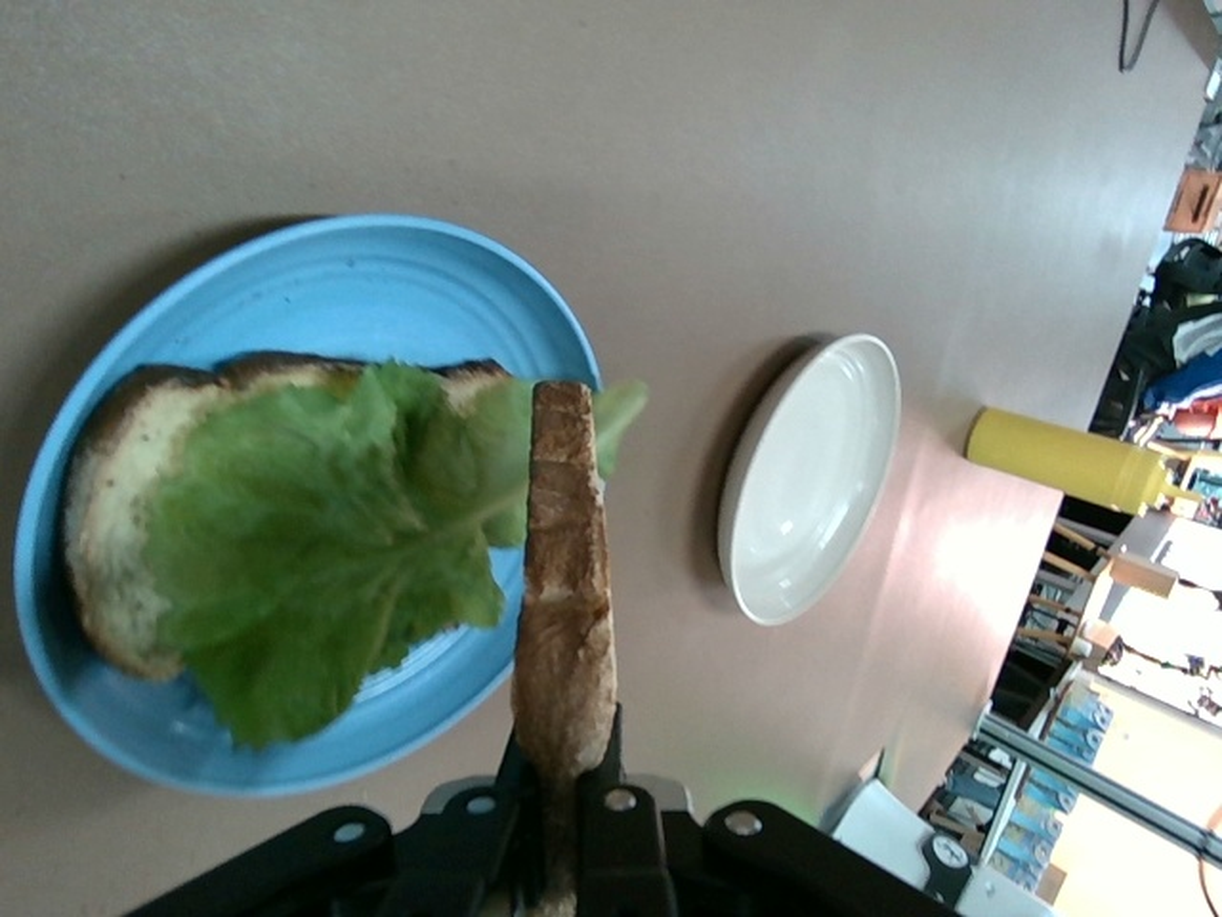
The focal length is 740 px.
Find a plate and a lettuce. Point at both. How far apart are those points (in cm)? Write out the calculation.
Plate: pixel (812, 457), depth ≈ 51.2 cm
Lettuce: pixel (329, 516), depth ≈ 21.7 cm
Offset in the image plane ≈ 22.1 cm
Depth offset = 51.2 − 21.7 = 29.5 cm
Total distance = √(offset in the image plane² + depth offset²) = √(22.1² + 29.5²) = 36.9 cm
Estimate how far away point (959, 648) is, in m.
1.10
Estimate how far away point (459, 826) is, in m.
0.11
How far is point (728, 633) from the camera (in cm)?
51.6
